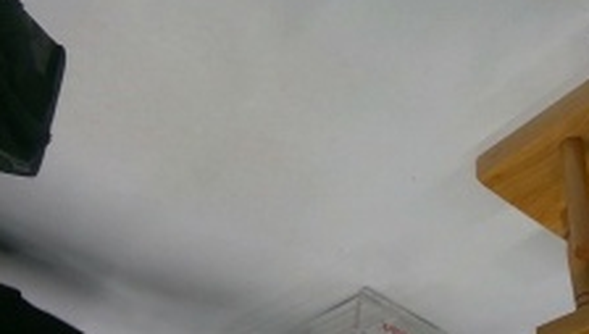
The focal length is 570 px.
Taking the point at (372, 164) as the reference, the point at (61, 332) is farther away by 9.3cm.
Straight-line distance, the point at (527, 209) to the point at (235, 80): 14.9cm.
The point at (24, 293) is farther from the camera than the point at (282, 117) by 18.0cm.
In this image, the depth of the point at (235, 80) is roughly 26.1cm.
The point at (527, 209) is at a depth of 26.2cm.
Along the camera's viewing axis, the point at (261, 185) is 31.2cm out.
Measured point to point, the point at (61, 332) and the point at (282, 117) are 21.3cm apart.
